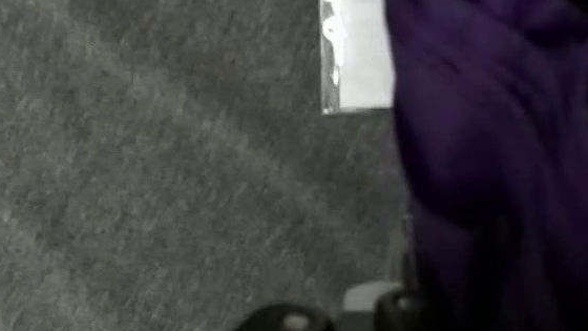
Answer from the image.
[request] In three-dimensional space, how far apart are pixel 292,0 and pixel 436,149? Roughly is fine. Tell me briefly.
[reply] Close to 10 centimetres.
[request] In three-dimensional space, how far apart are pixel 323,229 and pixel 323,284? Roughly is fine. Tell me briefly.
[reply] Close to 2 centimetres.
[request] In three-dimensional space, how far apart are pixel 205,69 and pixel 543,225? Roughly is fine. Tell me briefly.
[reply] Close to 13 centimetres.
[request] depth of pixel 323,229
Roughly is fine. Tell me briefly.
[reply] About 25 centimetres.
